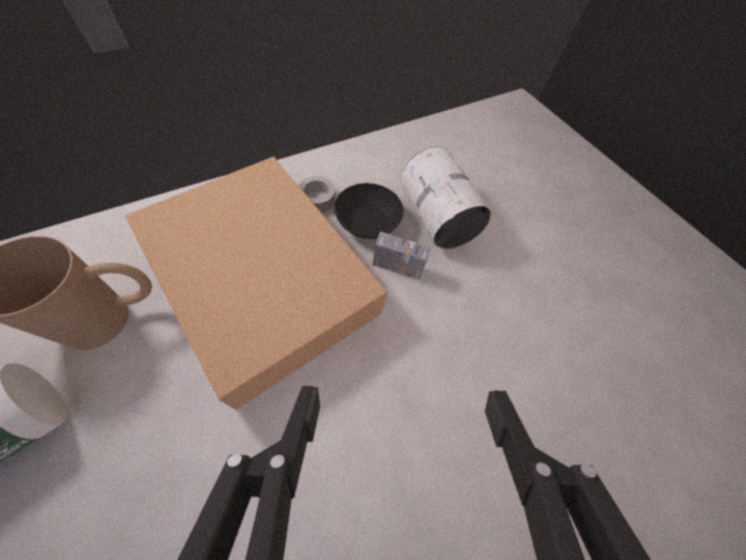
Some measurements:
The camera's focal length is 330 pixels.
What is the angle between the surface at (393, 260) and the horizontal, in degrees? about 90 degrees
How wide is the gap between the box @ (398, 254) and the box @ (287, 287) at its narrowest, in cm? about 2.9 centimetres
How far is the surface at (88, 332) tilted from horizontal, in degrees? about 86 degrees
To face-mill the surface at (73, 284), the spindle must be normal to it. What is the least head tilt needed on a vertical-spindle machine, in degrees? about 88 degrees
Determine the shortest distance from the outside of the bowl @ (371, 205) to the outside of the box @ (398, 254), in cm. about 0.6 centimetres
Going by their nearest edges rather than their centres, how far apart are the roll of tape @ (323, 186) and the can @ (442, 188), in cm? about 8.7 centimetres
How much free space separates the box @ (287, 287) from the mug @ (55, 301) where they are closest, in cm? about 0.6 centimetres
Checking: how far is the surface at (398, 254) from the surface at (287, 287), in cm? about 12.6 centimetres
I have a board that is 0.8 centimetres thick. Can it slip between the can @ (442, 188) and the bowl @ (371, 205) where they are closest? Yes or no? yes
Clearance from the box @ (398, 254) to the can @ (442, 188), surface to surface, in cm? about 2.2 centimetres
